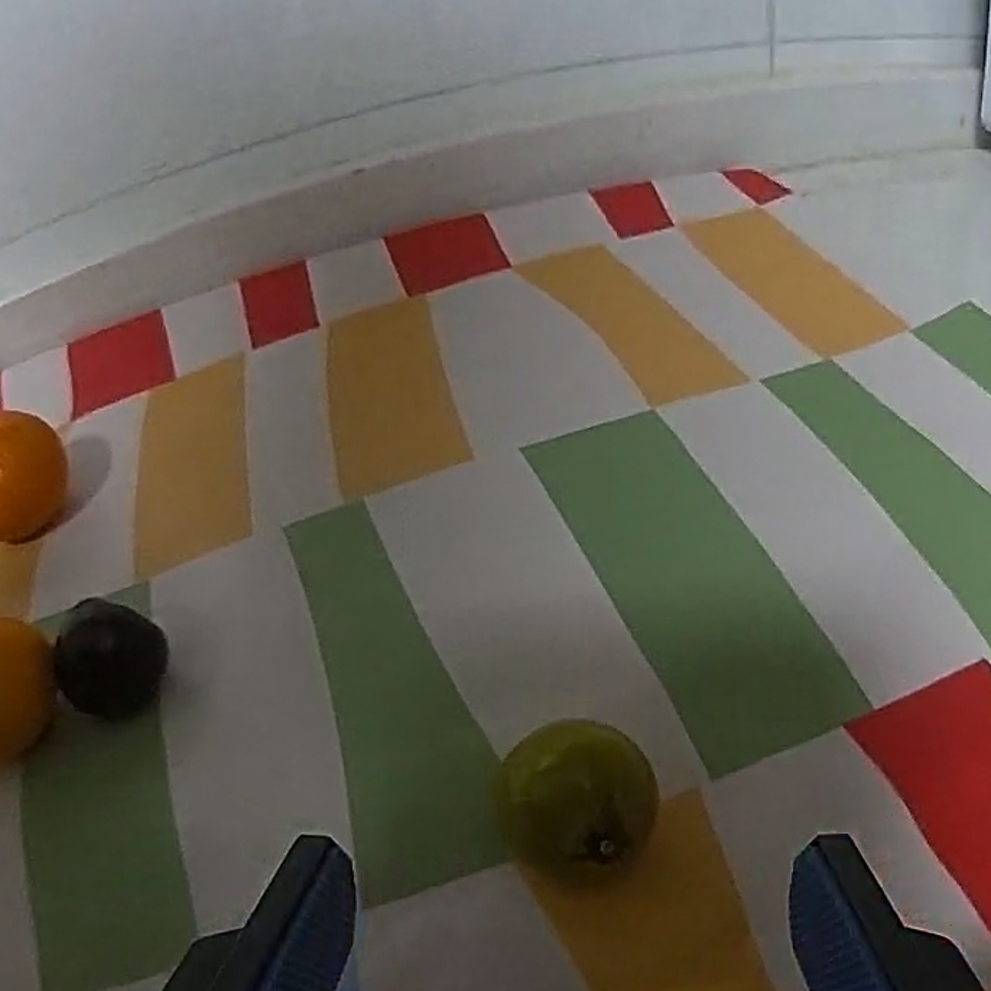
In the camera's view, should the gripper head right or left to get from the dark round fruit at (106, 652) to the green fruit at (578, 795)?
Right.
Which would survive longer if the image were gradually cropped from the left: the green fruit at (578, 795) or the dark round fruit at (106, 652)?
The green fruit.
